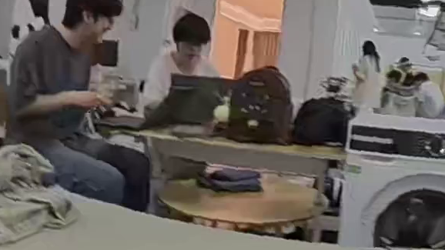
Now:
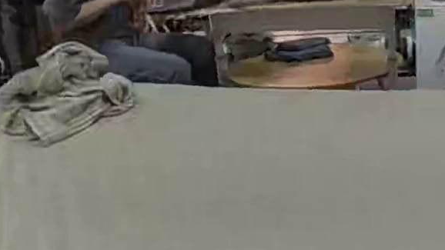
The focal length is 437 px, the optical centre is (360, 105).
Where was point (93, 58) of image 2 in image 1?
[41, 164]
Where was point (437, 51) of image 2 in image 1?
[361, 206]
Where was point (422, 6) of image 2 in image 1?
[351, 162]
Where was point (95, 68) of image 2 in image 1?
[40, 175]
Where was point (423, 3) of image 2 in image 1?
[352, 159]
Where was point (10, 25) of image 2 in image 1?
out of view
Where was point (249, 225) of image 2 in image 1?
out of view
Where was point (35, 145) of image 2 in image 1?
out of view
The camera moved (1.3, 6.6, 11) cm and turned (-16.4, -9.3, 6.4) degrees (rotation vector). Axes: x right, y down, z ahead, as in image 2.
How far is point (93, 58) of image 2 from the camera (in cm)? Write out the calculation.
Same point in image 1: (41, 164)
Lens distortion: too large to triangulate
Depth by eye ≈ 100.7 cm
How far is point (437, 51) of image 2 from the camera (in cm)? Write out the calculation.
Same point in image 1: (361, 206)
Lens distortion: small
With the camera's turn undone = (361, 206) rotated by (16.4, 9.3, -6.4) degrees = (436, 75)
Shift in y = 75 − 51 = 24 px
Pixels from centre = 75 − 105 = -30 px
Depth = (focal length × move down − pixels from centre × move ahead) ÷ shift = (437 × 6.6 − (-30) × 11) ÷ 24 = (2884.2 − (-330)) ÷ 24 = 3214.2 ÷ 24 = 133.9 cm
